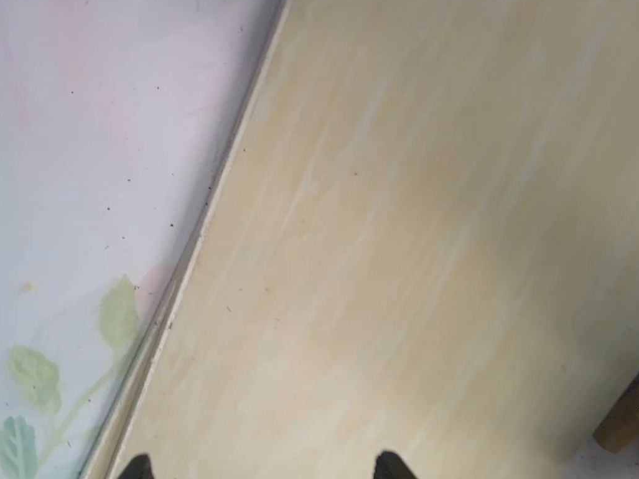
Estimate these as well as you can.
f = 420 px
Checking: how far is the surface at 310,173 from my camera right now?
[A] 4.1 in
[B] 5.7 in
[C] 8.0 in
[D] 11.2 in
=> C
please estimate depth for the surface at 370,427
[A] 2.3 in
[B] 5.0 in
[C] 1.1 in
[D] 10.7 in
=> D
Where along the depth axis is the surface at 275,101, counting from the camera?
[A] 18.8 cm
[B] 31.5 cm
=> A
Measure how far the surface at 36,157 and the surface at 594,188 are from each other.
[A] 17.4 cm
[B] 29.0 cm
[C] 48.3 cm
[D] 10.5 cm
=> B
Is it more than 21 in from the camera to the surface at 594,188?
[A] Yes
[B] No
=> B
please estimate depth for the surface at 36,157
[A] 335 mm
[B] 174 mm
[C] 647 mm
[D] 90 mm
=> B
